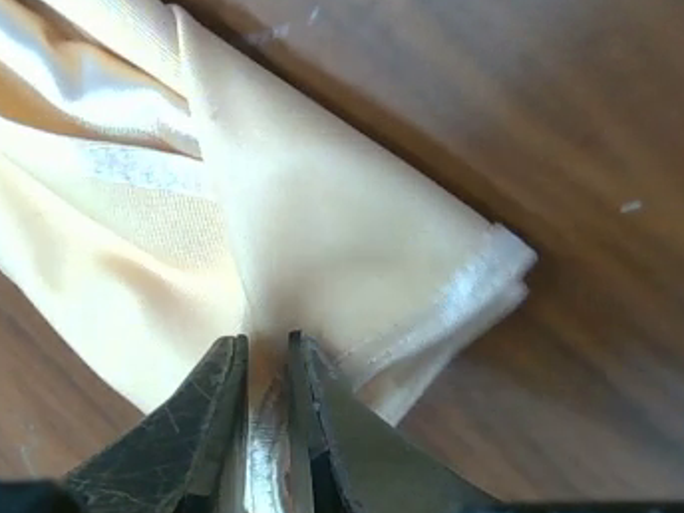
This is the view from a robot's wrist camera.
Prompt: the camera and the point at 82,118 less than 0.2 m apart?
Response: yes

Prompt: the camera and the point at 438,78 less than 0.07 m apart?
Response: no

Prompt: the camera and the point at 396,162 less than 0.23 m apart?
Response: yes

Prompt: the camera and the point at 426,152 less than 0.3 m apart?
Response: yes

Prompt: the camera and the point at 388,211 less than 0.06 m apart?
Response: no

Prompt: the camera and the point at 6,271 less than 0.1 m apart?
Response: no

